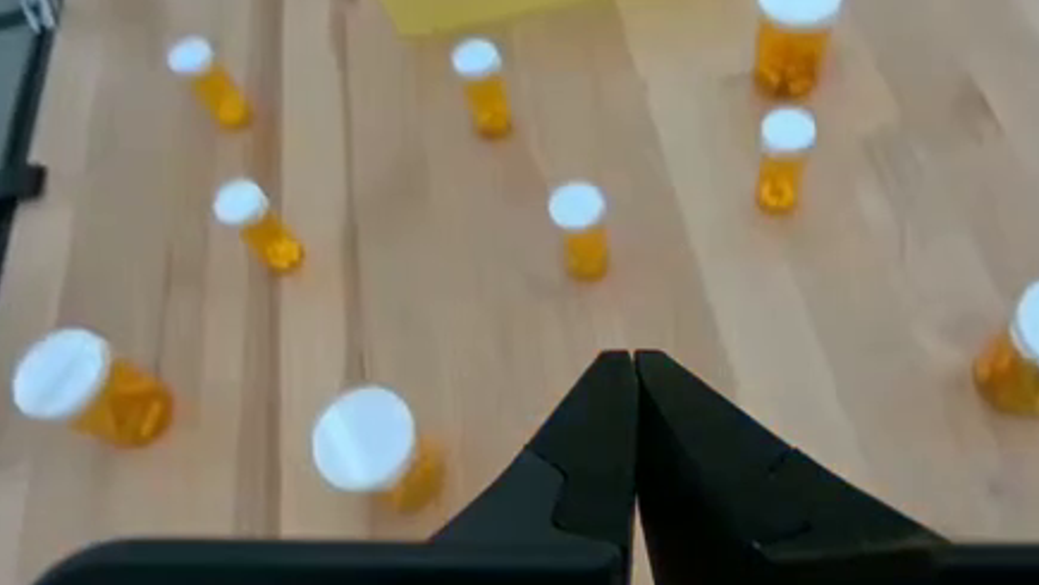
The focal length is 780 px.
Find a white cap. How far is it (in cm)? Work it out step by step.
Location: (366, 426)
Opposite edges: (311, 438), (414, 438)
Apparent size = 414 - 311 = 103 px
True size ≈ 4.5 cm
Depth = focal length · true size / apparent size = 780 · 4.5 / 103 = 34.1 cm
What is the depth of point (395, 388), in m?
0.406
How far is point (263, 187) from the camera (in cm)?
48.5
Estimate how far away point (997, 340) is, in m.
0.350
